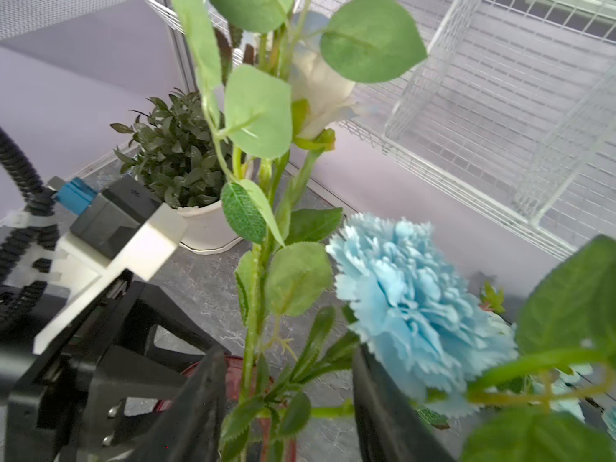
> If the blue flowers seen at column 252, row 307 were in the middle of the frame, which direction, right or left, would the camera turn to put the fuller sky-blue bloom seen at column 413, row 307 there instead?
right
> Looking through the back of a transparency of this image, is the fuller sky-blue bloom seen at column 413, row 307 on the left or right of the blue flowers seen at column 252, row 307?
left
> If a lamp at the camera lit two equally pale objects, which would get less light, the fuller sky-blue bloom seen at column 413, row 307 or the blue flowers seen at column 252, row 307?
the blue flowers
